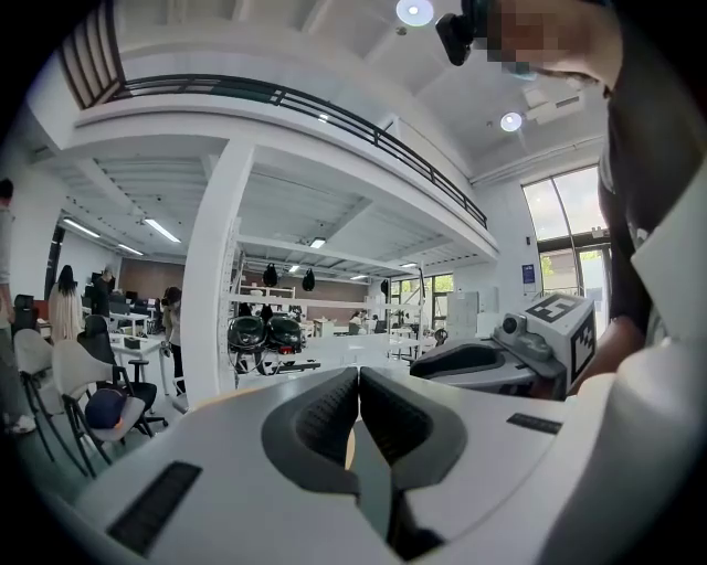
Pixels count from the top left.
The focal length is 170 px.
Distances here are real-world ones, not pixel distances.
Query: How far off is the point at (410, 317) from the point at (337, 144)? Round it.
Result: about 596 cm
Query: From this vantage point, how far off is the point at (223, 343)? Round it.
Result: about 92 cm
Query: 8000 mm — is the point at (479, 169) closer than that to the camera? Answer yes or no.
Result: yes
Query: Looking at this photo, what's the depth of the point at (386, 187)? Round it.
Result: about 162 cm
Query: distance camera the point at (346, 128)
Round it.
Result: about 165 cm
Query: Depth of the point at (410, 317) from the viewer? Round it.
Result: about 614 cm
